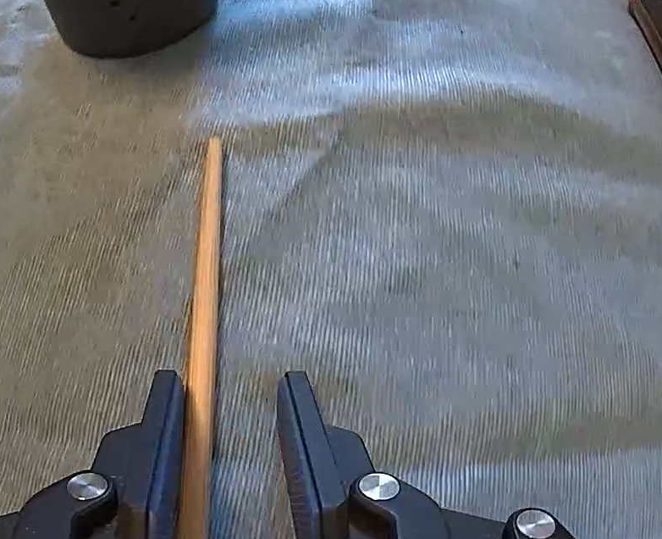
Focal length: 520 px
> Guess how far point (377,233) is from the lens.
15.3 cm
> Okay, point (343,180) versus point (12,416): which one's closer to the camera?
point (12,416)
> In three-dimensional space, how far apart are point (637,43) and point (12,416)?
29.7 cm
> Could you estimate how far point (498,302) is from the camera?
14.5 cm
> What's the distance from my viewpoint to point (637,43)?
20.6 cm
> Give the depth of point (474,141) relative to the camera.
17.0 cm
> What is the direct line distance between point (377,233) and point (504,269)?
4.0 cm
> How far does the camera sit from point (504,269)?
15.0 cm
